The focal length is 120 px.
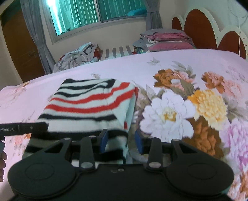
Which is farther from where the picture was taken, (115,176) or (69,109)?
(69,109)

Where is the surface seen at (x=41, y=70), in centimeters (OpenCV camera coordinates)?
(-142.2, -61.3, 164.1)

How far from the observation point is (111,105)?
227 mm

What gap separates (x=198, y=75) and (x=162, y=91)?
0.157 metres

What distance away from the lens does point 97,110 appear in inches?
8.72

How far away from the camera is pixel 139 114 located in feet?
0.820

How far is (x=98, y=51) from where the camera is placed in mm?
1423

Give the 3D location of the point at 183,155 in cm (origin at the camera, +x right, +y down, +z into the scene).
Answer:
(3.9, 3.2, 6.0)

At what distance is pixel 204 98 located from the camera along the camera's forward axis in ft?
0.786

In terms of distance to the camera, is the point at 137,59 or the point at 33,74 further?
the point at 33,74

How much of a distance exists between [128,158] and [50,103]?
8.54 inches

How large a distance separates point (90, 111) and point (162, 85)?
204 millimetres

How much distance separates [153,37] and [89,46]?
837 millimetres

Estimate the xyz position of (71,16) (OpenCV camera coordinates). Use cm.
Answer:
(-80.9, -143.3, 131.8)

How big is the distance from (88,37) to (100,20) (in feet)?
1.063

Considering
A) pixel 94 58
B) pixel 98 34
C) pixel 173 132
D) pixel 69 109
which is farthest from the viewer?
pixel 98 34

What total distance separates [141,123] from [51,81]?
45.7cm

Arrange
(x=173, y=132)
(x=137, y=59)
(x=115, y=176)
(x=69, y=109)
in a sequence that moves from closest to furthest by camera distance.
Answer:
(x=115, y=176)
(x=173, y=132)
(x=69, y=109)
(x=137, y=59)

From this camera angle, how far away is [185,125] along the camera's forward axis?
204 millimetres

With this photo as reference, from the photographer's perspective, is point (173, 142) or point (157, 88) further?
point (157, 88)

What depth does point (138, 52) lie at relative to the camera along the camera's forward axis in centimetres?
114.7

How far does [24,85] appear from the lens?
541 mm

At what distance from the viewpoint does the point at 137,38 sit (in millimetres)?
1565
